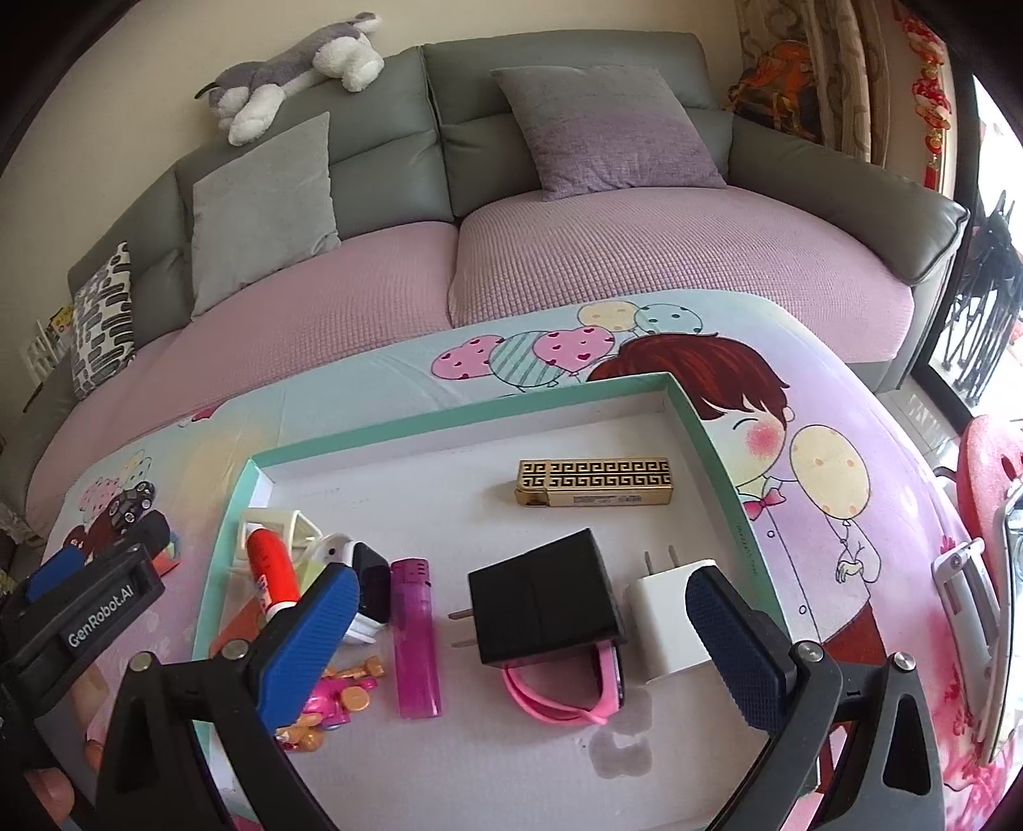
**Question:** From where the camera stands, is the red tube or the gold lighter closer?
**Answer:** red tube

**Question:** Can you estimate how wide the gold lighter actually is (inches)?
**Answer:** 1.0

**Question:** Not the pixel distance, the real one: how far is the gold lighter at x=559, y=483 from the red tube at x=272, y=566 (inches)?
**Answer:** 5.8

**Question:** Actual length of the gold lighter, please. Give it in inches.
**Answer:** 3.1

